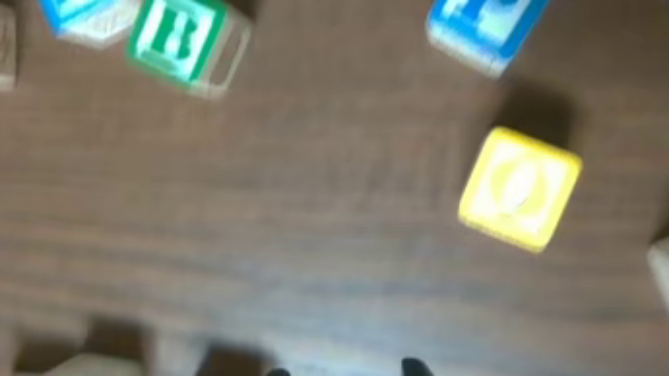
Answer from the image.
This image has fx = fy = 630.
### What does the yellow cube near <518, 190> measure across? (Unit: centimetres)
About 2.9 centimetres

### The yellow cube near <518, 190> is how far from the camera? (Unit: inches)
About 7.8 inches

